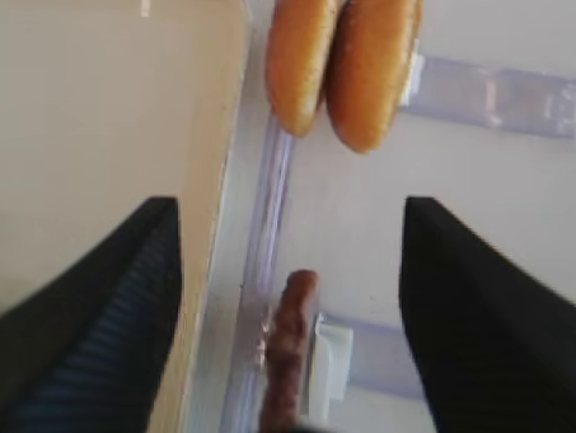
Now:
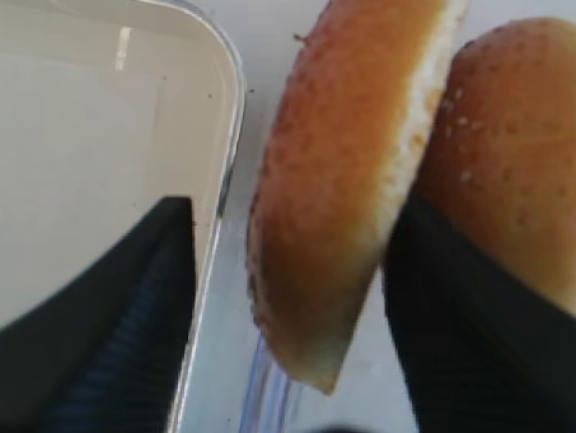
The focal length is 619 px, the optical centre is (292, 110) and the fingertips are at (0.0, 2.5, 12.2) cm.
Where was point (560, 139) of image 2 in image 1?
out of view
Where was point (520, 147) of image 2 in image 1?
[373, 5]
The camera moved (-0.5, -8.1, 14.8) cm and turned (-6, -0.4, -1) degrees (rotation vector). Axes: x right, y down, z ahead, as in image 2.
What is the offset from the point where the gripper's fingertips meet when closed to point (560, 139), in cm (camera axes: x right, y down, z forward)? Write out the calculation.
Match in image 1: out of view, so can't triangulate
Depth by eye ≈ 11.4 cm
Right of the camera = (x - centre x) · depth / focal length = (560 - 292) · 11.4 / 619 = 4.9 cm
Down from the camera = (y - centre y) · depth / focal length = (139 - 110) · 11.4 / 619 = 0.5 cm
Offset = (right, down, depth) - fingertips = (4.9, 0.5, 11.4) - (0.0, 2.5, 12.2) = (4.9, -2.0, -0.8) cm
Between the fingers? no
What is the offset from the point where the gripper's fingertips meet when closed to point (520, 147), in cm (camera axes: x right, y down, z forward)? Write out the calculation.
Match in image 1: (373, 5)
Lens distortion: small
Without the rotation = (373, 5) rotated by (6, 0.4, 1) degrees = (382, -62)
Disparity in y = -62 - 147 = -209 px
Pixels from centre = -62 - 110 = -172 px
Depth = (focal length · move down - pixels from centre · move ahead) / disparity = (619 · (-8.1) - (-172) · 14.8) / (-209) = (-5013.9 - (-2545.6)) / (-209) = -2468.3 / (-209) = 11.8 cm
Right of the camera = (x - centre x) · depth / focal length = (520 - 292) · 11.8 / 619 = 4.3 cm
Down from the camera = (y - centre y) · depth / focal length = (147 - 110) · 11.8 / 619 = 0.7 cm
Offset = (right, down, depth) - fingertips = (4.3, 0.7, 11.8) - (0.0, 2.5, 12.2) = (4.3, -1.8, -0.4) cm
Between the fingers? no
